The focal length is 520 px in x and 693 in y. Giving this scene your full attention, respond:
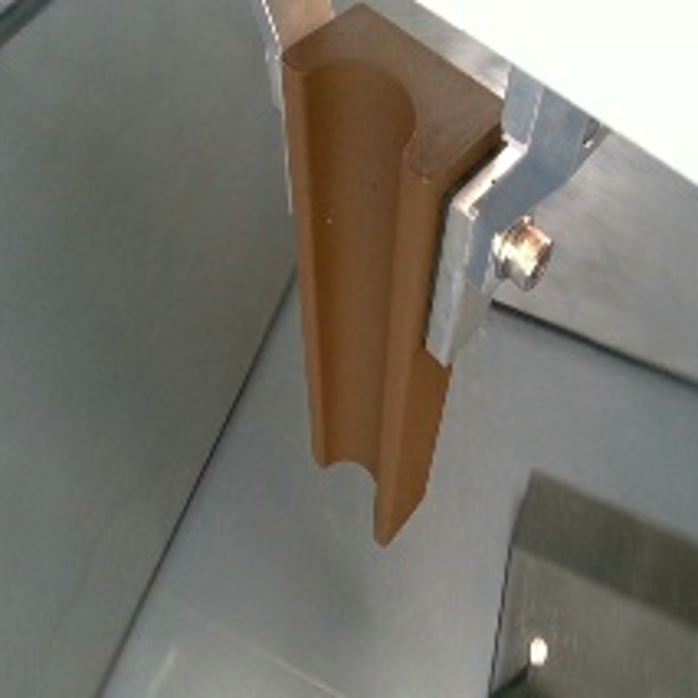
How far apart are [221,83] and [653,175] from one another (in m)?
0.33

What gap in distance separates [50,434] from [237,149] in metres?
0.21

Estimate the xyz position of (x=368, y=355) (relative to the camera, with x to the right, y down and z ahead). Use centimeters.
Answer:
(0.8, 0.2, 20.1)

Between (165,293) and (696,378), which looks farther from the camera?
(696,378)

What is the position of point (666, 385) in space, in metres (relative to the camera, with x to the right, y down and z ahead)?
(0.251, 0.021, 0.402)

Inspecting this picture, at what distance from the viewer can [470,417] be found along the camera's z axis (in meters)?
0.38

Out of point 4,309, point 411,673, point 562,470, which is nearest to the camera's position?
point 4,309

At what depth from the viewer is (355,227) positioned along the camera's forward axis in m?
0.15

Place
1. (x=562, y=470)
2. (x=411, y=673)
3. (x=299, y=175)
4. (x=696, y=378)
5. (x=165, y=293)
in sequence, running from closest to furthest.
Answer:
(x=299, y=175)
(x=411, y=673)
(x=165, y=293)
(x=562, y=470)
(x=696, y=378)

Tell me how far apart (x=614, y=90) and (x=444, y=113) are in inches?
1.85

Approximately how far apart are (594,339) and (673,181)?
10.3 cm

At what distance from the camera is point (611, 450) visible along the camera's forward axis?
37.4cm

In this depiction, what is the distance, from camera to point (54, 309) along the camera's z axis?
28.9 cm

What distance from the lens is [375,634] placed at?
1.022 feet

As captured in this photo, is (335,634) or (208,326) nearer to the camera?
(335,634)

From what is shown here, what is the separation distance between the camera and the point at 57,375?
28.6cm

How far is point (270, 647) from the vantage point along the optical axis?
306 millimetres

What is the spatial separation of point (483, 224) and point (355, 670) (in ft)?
0.84

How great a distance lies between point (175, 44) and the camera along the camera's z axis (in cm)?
36.6

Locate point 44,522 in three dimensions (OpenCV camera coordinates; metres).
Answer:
(-0.164, 0.070, 0.273)

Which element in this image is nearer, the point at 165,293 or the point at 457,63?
the point at 165,293

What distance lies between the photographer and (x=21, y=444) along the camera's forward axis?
0.884 feet

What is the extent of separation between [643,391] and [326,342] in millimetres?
318
